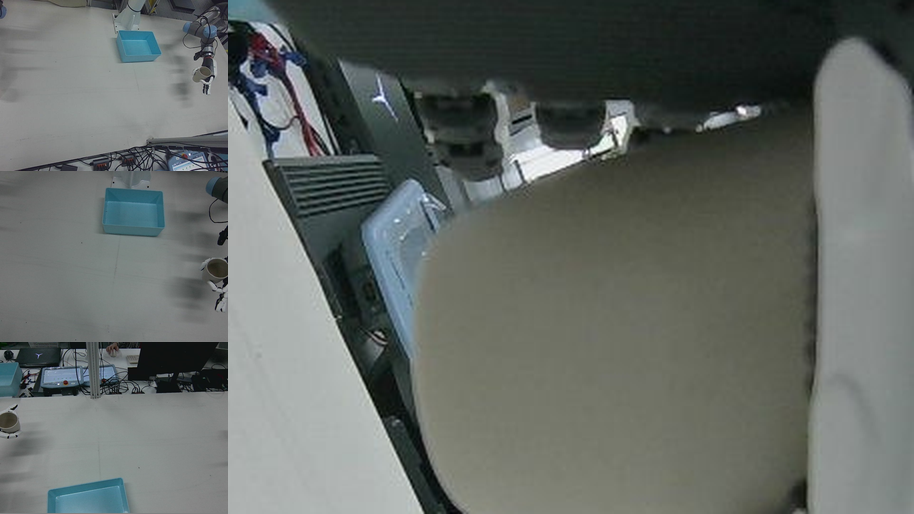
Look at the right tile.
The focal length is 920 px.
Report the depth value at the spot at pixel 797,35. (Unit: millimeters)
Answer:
87 mm
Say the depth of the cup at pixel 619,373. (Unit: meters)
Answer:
0.107 m
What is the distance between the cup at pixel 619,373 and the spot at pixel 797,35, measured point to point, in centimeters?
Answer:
4.2 cm
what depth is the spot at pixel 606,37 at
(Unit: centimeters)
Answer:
8.7 cm
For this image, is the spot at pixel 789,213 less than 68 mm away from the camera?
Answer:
No
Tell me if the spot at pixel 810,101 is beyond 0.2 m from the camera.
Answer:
No
